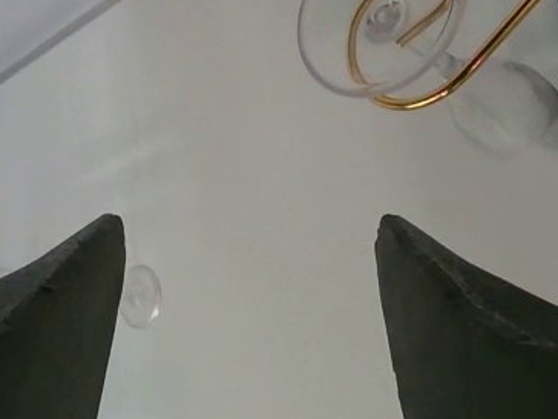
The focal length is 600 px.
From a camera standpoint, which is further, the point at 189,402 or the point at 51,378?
the point at 189,402

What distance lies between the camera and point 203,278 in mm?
640

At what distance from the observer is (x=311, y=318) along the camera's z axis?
1.829ft

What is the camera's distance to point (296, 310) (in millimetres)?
568

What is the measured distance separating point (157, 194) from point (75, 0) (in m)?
0.335

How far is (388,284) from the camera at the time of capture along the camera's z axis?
0.454 ft

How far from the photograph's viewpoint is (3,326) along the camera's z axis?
81mm

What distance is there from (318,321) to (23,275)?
467 millimetres

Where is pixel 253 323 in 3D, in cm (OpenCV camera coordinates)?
(-2.5, 10.9, 59.5)

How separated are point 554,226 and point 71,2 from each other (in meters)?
0.692

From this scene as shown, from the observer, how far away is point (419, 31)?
0.695 ft

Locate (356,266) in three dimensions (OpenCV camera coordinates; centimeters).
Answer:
(6.8, 4.9, 53.8)

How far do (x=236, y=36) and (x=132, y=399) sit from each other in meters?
0.422

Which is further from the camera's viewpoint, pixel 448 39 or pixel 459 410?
pixel 448 39

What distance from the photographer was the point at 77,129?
31.85 inches

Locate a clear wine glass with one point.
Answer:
(497, 103)

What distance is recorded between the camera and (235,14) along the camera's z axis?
0.659m

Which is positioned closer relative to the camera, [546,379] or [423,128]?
[546,379]
